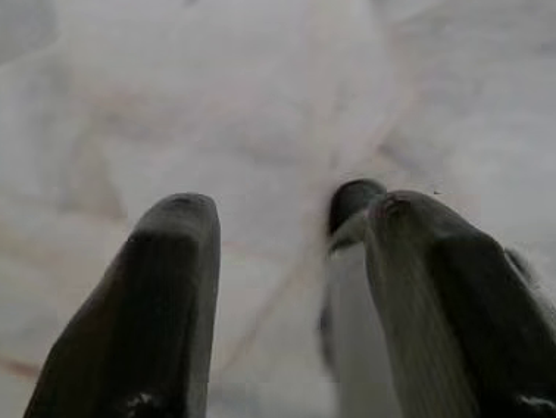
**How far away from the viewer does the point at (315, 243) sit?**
62.0 centimeters

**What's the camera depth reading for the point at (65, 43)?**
65.5 centimeters

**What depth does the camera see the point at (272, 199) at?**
62.4 centimeters

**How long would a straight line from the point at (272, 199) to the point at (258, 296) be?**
10.2 centimeters

